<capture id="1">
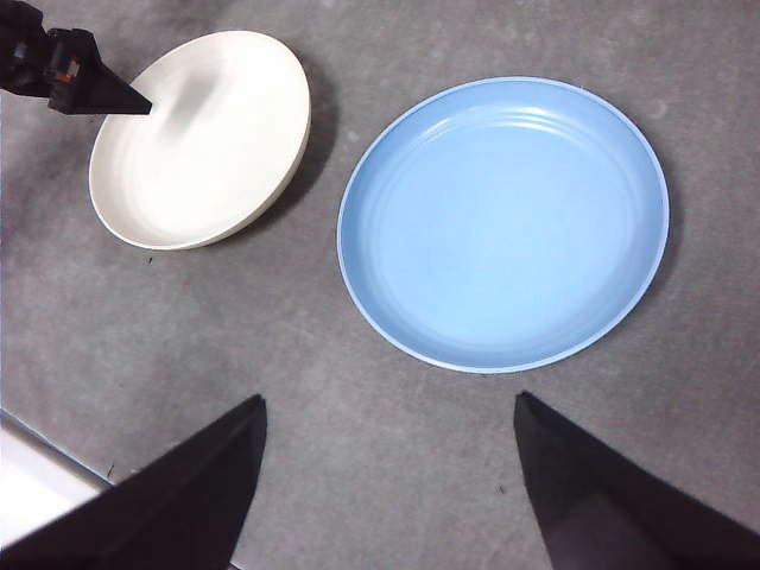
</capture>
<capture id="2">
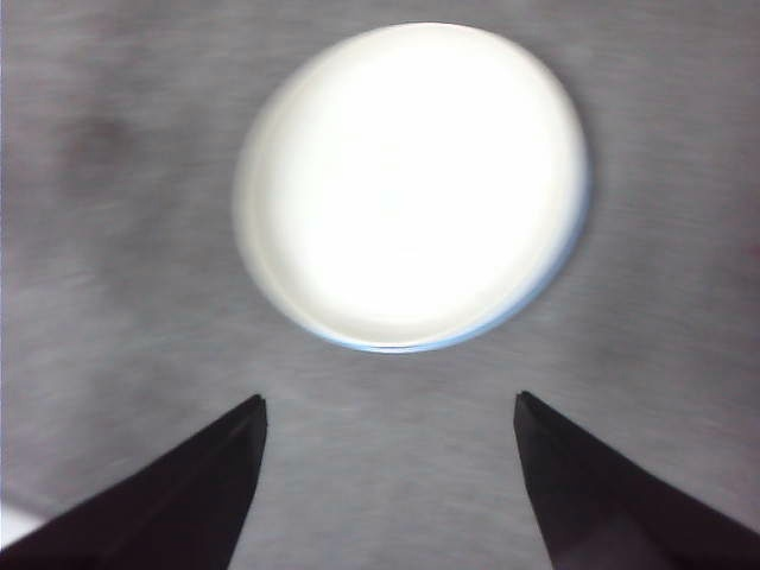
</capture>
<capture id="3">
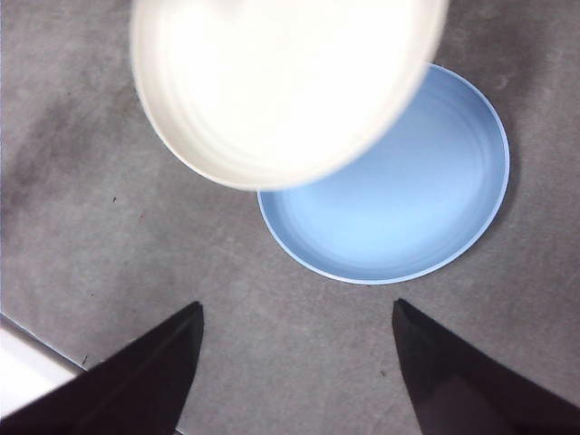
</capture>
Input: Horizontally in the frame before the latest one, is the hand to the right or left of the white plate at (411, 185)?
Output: left
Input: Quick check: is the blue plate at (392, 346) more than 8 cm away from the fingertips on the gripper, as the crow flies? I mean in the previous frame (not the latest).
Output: yes
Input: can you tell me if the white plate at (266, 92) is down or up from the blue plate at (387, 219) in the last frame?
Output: up
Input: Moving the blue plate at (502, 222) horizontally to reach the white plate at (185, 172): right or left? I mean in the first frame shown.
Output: left
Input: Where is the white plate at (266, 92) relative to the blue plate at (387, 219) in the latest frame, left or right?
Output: left
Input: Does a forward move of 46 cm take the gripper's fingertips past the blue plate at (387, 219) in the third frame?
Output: yes
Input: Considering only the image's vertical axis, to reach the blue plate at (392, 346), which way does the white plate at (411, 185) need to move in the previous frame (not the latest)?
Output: down
